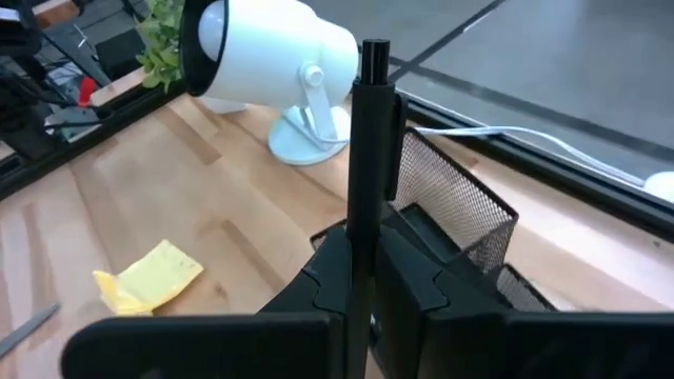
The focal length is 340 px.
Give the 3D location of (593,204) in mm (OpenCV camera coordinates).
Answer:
(217, 15, 286)

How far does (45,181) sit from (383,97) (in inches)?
22.95

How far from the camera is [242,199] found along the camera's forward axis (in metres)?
0.379

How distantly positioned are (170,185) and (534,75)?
1855 mm

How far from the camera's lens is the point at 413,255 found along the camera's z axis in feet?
0.279

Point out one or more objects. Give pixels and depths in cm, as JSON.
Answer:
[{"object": "black pen", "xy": [371, 148], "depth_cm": 8.8}]

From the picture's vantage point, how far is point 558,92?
1.598m

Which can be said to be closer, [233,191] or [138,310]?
[138,310]

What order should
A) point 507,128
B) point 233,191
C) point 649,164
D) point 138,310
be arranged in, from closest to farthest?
1. point 138,310
2. point 507,128
3. point 233,191
4. point 649,164

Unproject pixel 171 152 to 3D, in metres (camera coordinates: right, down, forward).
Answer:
(-0.225, -0.048, 0.466)

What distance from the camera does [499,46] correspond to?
1934 mm

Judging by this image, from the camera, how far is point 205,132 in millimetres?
481

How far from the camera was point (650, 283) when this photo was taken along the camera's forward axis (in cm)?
24.1

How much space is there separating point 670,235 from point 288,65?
0.329 meters

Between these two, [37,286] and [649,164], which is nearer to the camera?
[37,286]

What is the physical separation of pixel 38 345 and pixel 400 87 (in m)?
1.815

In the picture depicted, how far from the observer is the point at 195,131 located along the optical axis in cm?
48.7

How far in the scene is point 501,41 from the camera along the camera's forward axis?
1.968 m
